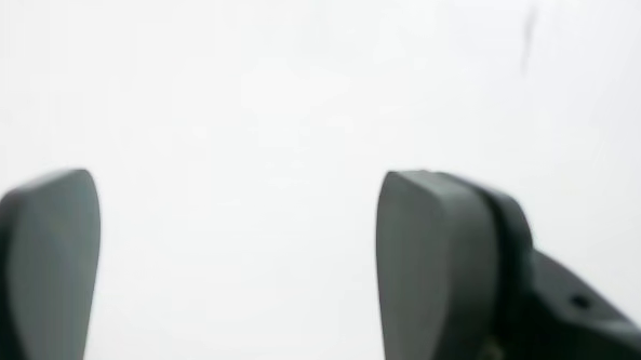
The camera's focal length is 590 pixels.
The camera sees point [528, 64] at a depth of 25.5 cm.
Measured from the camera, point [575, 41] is 25.9 cm away.
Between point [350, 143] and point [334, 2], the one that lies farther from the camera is point [334, 2].
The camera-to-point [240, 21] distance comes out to 27.8 cm.
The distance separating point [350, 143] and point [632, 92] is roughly 10.9 cm.
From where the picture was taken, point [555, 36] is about 26.1 cm away.
